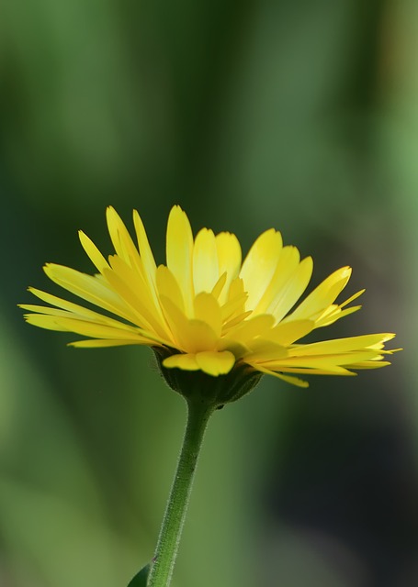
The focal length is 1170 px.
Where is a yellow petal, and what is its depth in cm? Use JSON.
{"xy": [84, 327], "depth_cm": 15.6}
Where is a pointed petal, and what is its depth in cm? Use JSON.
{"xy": [181, 253], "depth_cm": 18.6}
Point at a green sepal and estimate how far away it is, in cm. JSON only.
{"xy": [209, 382], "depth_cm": 17.1}
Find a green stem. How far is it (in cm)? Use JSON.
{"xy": [178, 495], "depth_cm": 16.0}
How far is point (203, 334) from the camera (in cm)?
15.7
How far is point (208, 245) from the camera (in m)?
0.195
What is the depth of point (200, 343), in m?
0.161
